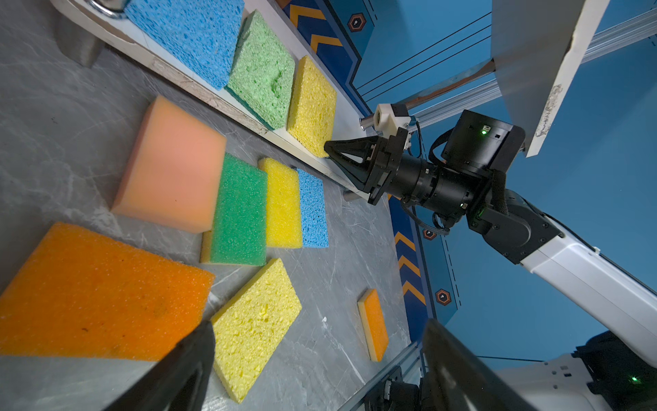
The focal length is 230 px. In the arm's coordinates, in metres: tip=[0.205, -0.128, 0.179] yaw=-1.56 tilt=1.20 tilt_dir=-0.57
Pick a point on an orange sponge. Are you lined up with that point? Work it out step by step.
Orange sponge: pixel (97, 297)
Where the gripper would land if it went straight down: (150, 327)
Error right in the image ≈ -0.036 m
Error up in the image ≈ 0.017 m
Image right, in the arm's axes = (cos(yaw), sin(yaw)) = (cos(-1.56), sin(-1.56)) = (0.011, -1.000)
Image up, in the arm's axes = (-sin(yaw), cos(yaw)) = (1.000, 0.011)
Move = error right × image right + error up × image up = -0.036 × (0.011, -1.000) + 0.017 × (1.000, 0.011) = (0.017, 0.036) m
New position = tip + move = (0.205, -0.128) + (0.017, 0.036) = (0.222, -0.092) m
Distance to move = √(0.017² + 0.036²) = 0.040 m
Lined up (within 0.02 m)? 0.040 ≥ 0.02, so no
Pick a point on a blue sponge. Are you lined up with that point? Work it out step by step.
Blue sponge: pixel (311, 186)
Where the gripper would land if it went straight down: (150, 327)
Error right in the image ≈ 0.200 m
Error up in the image ≈ 0.198 m
Image right, in the arm's axes = (cos(yaw), sin(yaw)) = (cos(-1.56), sin(-1.56)) = (0.011, -1.000)
Image up, in the arm's axes = (-sin(yaw), cos(yaw)) = (1.000, 0.011)
Move = error right × image right + error up × image up = 0.200 × (0.011, -1.000) + 0.198 × (1.000, 0.011) = (0.200, -0.198) m
New position = tip + move = (0.205, -0.128) + (0.200, -0.198) = (0.405, -0.326) m
Distance to move = √(0.200² + (-0.198)²) = 0.281 m
Lined up (within 0.02 m)? 0.281 ≥ 0.02, so no
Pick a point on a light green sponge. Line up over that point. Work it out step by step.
Light green sponge: pixel (263, 63)
Where the gripper would land if it went straight down: (150, 327)
Error right in the image ≈ 0.022 m
Error up in the image ≈ 0.243 m
Image right, in the arm's axes = (cos(yaw), sin(yaw)) = (cos(-1.56), sin(-1.56)) = (0.011, -1.000)
Image up, in the arm's axes = (-sin(yaw), cos(yaw)) = (1.000, 0.011)
Move = error right × image right + error up × image up = 0.022 × (0.011, -1.000) + 0.243 × (1.000, 0.011) = (0.243, -0.019) m
New position = tip + move = (0.205, -0.128) + (0.243, -0.019) = (0.448, -0.147) m
Distance to move = √(0.243² + (-0.019)²) = 0.244 m
Already lined up (within 0.02 m)? 0.244 ≥ 0.02, so no
